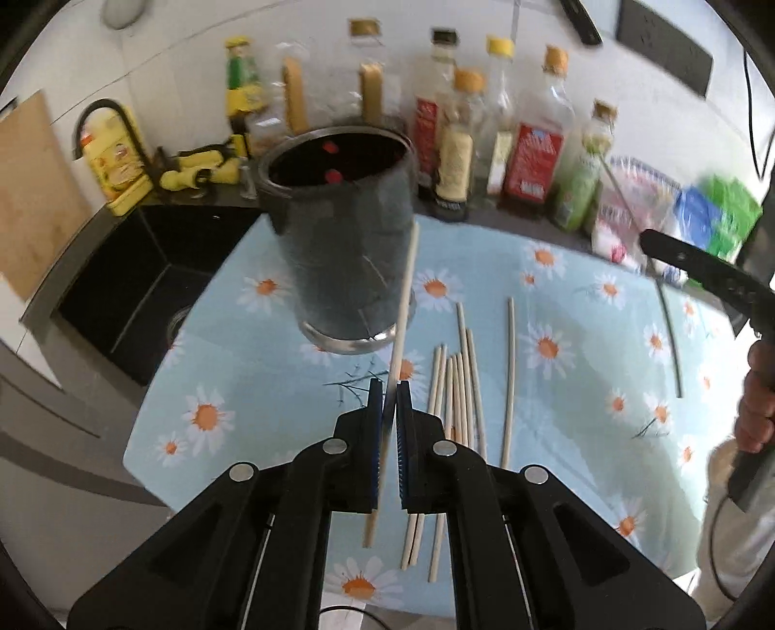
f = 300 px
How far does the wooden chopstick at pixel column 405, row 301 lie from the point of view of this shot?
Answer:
152 mm from the camera.
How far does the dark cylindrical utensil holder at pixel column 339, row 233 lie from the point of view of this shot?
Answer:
167 mm from the camera.
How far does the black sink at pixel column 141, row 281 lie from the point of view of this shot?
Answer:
531 mm from the camera.
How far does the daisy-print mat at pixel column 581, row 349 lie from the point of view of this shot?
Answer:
269 mm from the camera.
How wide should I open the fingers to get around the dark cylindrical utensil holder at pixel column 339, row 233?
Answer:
About 89 mm across.
